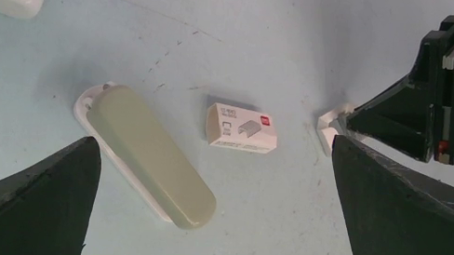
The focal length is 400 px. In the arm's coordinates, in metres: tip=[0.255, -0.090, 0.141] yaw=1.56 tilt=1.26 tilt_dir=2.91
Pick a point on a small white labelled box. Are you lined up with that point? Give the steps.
Small white labelled box: at (241, 129)
Spot straight below the gripper: (99, 180)
Offset right in the image ≈ 0.098 m
Offset up in the image ≈ 0.041 m
Image right, in the arm's axes = (cos(yaw), sin(yaw)) = (cos(1.56), sin(1.56)) = (0.011, 1.000)
Image up, in the arm's axes = (-sin(yaw), cos(yaw)) = (-1.000, 0.011)
Move = offset right * image right + offset up * image up = 0.098 * (0.011, 1.000) + 0.041 * (-1.000, 0.011) = (-0.040, 0.098) m
Goal = tip + move = (0.255, -0.090) + (-0.040, 0.098) = (0.215, 0.008) m
Length of the move = sqrt((-0.040)^2 + 0.098^2) = 0.106 m
Lined up (within 0.02 m)? 0.106 >= 0.02, so no
